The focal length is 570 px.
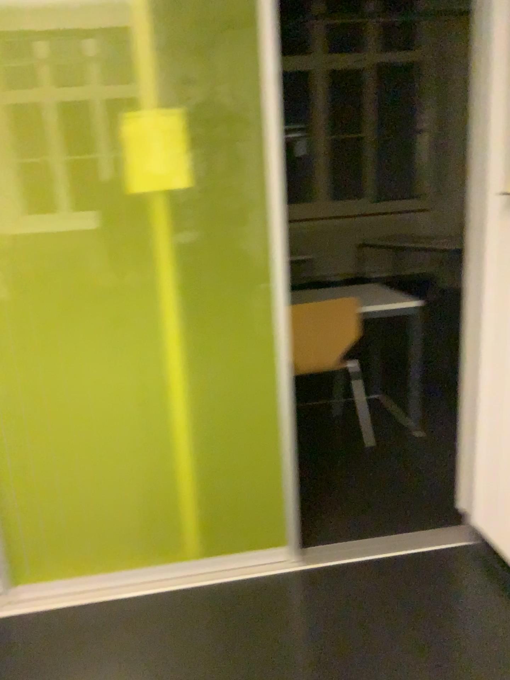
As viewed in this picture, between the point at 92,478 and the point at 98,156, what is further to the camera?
the point at 92,478

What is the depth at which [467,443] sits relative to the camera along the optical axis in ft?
8.13

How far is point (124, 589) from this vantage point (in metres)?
2.01

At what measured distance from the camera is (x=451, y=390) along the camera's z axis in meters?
3.58

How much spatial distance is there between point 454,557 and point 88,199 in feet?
5.84

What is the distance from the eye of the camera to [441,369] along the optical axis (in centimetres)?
394

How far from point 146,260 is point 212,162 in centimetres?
37

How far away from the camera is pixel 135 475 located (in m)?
1.98

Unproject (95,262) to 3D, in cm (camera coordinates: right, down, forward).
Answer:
(-50, -22, 179)

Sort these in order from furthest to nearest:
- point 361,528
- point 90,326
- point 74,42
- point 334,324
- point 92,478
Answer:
point 334,324 → point 361,528 → point 92,478 → point 90,326 → point 74,42

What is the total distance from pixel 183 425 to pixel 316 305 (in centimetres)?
105

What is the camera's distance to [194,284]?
6.07 feet

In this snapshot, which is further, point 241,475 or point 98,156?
point 241,475

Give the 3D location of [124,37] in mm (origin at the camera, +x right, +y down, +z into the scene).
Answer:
(-374, -856, 1650)

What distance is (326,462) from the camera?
2.81 meters

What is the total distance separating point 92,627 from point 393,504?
1278mm

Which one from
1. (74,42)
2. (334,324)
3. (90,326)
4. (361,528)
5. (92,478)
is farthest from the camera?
(334,324)

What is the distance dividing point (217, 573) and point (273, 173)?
142 centimetres

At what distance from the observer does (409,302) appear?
2.89m

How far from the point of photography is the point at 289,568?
208 centimetres

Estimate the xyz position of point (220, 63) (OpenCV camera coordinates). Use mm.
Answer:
(-99, -796, 1687)

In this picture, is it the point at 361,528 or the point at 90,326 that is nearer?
the point at 90,326

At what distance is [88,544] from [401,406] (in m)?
2.07
